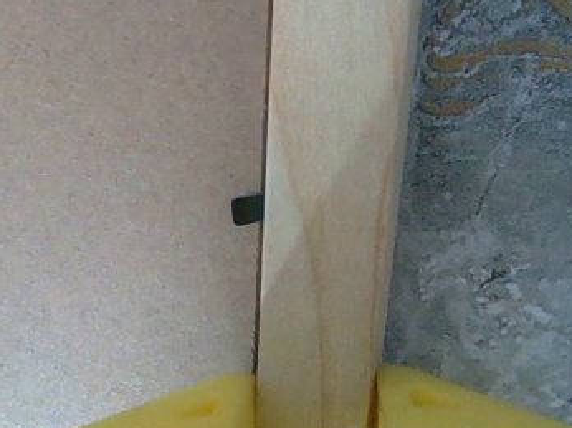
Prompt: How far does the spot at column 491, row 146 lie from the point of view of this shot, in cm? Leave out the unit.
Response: 8

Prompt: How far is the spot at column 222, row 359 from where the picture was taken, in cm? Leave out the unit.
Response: 11

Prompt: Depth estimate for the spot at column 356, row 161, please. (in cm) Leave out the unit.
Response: 8

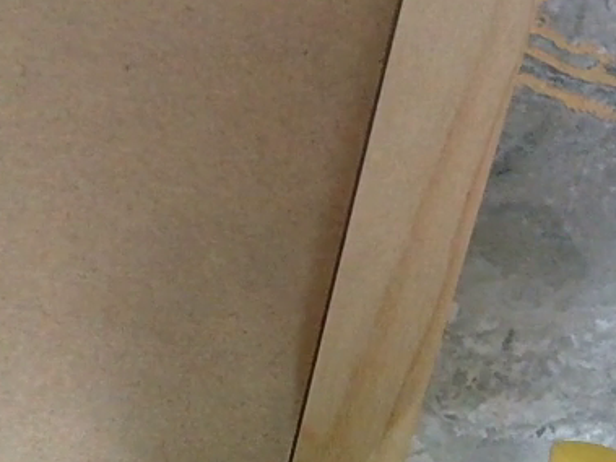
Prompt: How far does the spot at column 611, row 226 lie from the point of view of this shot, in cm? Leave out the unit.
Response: 9

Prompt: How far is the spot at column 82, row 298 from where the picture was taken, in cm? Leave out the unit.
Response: 10

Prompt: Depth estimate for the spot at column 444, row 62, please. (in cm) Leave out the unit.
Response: 9

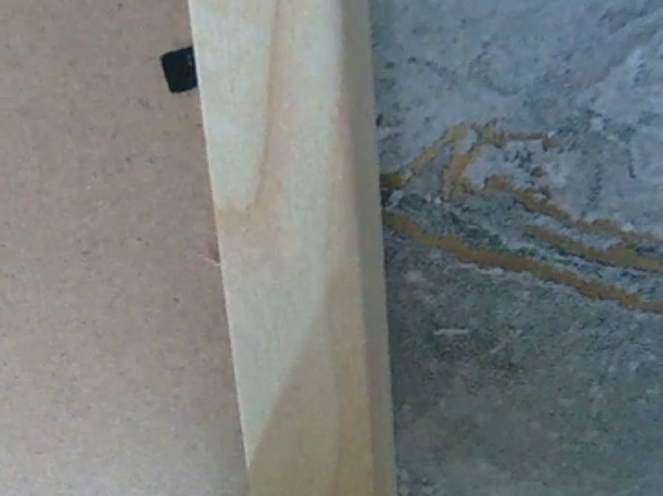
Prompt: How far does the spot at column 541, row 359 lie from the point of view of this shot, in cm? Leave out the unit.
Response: 9

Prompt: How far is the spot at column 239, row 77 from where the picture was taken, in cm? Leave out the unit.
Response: 7

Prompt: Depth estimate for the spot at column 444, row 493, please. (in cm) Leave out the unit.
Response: 9

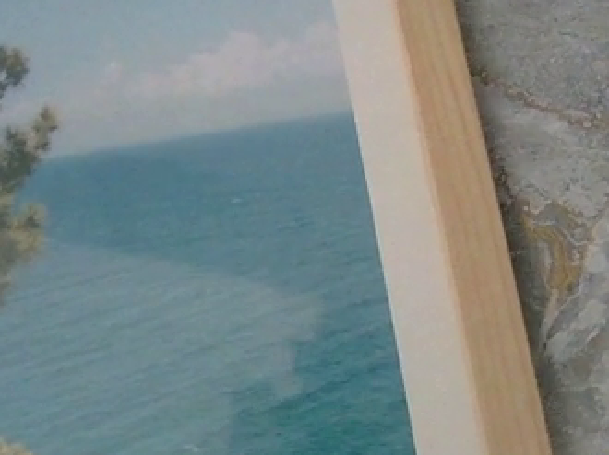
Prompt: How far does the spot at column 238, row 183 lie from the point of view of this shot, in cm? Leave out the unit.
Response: 26

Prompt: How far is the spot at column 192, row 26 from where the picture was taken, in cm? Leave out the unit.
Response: 26

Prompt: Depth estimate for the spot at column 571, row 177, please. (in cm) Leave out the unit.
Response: 24

